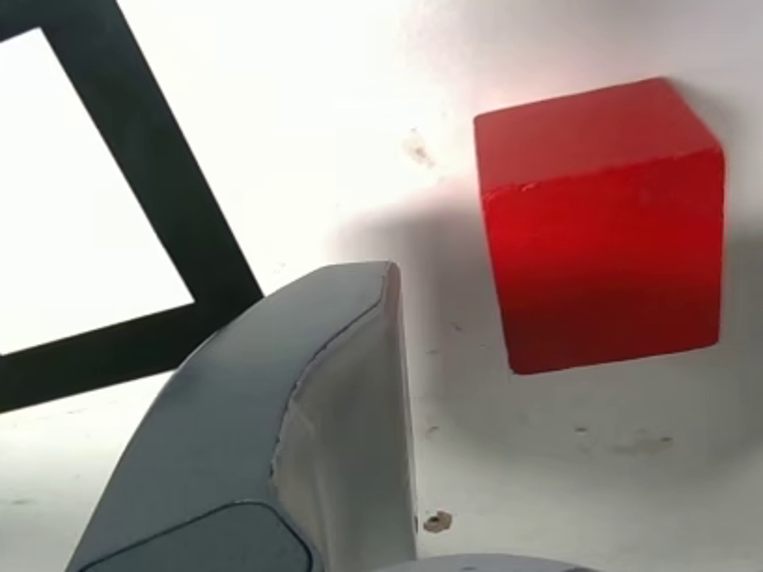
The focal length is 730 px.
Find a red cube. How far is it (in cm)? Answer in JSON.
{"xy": [603, 224], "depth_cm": 12.3}
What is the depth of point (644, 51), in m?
0.144
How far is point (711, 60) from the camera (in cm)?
14.5
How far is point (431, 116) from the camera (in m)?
0.155
